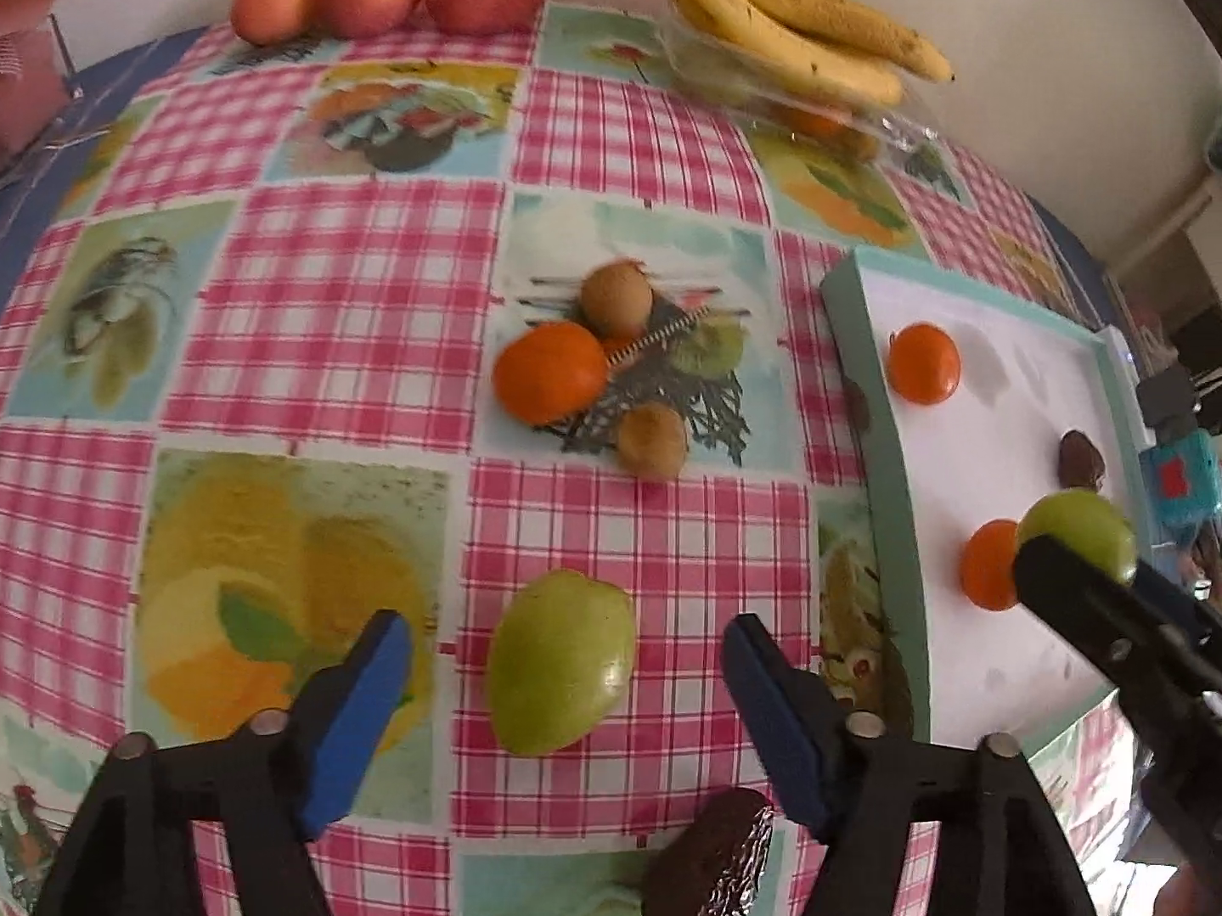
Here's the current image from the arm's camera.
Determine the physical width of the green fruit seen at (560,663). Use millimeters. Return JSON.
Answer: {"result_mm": 36}
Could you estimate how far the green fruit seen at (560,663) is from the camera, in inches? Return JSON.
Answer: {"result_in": 4.7}
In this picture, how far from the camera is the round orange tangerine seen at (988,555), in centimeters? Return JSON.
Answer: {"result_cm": 15.6}
